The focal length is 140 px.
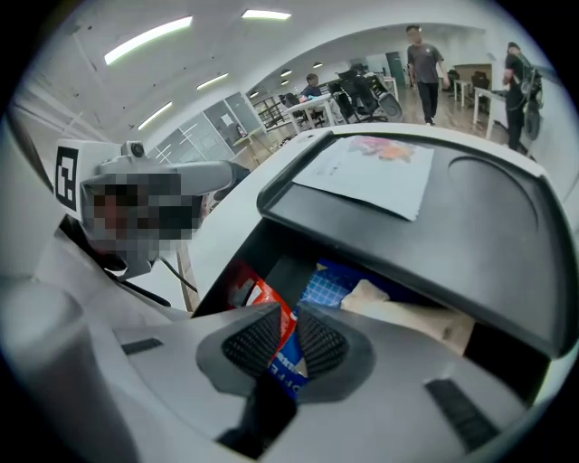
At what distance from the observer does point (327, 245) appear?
0.077 metres

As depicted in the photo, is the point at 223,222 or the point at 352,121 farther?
the point at 352,121

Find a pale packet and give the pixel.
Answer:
(398, 313)

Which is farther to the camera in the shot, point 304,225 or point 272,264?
point 272,264

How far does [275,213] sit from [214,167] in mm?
62

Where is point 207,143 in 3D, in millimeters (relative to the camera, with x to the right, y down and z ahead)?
(-2876, -3168, 3762)

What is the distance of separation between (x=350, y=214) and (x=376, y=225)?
0.017 metres

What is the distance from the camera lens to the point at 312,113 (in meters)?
2.281

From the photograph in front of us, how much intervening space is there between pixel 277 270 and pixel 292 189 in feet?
0.287

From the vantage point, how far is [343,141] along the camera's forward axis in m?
0.121

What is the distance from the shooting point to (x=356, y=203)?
3.11 inches

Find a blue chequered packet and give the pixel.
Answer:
[325,283]

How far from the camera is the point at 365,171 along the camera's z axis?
0.083 m

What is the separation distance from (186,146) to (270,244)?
18.197 ft

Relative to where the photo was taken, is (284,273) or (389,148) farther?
(284,273)

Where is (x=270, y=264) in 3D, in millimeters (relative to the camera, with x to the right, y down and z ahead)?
(-22, 32, 147)

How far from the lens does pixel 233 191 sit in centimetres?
39.2

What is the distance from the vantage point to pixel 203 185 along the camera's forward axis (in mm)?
95

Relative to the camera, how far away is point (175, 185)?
3.26 inches
